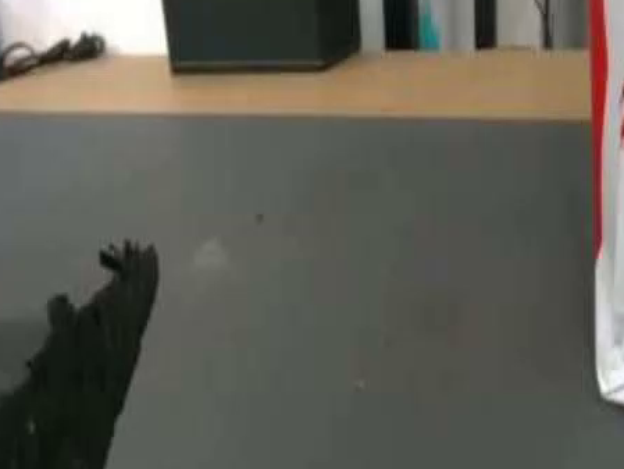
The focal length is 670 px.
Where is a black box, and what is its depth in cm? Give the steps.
Pixel: (277, 10)
Edge pixels: (166, 20), (357, 5)
Size in pixels = sqrt((357 - 166)^2 + (20 - 5)^2) = 192 px
True size: about 22.7 cm
Distance from the camera = focal length * true size / size in pixels = 670 * 22.7 / 192 = 79.2 cm
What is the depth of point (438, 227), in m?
0.399
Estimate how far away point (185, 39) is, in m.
0.793
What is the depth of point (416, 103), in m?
0.626
